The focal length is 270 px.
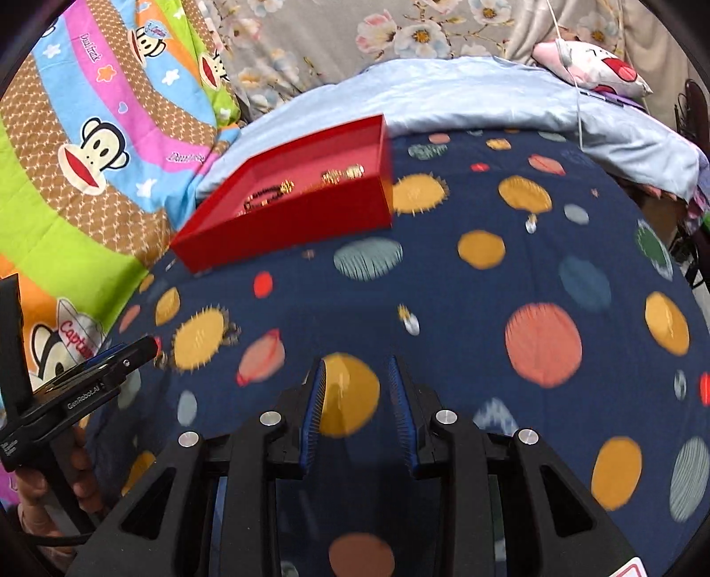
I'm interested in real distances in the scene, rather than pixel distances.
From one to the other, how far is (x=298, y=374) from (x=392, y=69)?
1.122 metres

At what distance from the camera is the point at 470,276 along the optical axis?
16.3 cm

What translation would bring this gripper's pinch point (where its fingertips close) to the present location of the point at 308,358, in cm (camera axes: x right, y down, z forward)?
(-3.0, 0.0, 3.3)

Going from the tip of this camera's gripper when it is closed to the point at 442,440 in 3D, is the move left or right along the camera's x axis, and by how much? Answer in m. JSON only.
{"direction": "right", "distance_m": 0.024}

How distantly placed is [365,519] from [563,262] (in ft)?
0.622

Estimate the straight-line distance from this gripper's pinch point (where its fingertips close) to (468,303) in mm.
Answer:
76

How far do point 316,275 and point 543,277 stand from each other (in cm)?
15.9

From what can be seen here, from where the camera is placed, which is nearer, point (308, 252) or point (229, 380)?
point (229, 380)

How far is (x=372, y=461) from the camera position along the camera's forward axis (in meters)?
0.112

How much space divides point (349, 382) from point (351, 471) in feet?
0.160

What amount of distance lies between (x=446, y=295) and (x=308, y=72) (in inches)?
47.43

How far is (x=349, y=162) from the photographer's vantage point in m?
0.349

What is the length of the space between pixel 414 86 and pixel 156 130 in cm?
71.4

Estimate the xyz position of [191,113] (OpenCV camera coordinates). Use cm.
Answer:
(-49.3, -55.3, 57.0)

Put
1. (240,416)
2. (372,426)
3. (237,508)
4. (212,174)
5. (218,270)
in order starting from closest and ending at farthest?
(237,508), (372,426), (240,416), (218,270), (212,174)

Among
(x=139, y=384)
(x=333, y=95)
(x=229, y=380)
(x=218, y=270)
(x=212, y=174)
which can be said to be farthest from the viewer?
(x=333, y=95)

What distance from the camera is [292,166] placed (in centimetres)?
40.5

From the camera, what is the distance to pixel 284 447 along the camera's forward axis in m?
0.069

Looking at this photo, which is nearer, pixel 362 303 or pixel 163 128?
pixel 362 303

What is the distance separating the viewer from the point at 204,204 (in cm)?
30.7

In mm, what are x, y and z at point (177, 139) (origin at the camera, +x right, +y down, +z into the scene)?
(-489, -436, 536)

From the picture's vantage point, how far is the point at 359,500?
0.101 metres

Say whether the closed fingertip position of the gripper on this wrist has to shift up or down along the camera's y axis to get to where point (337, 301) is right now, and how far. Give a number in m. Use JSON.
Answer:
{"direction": "up", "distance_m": 0.035}

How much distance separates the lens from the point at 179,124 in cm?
54.3

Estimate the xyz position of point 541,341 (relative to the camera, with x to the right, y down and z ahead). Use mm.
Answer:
(98, 22, 121)

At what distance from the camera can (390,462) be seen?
0.110m

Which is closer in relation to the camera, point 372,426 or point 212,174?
point 372,426
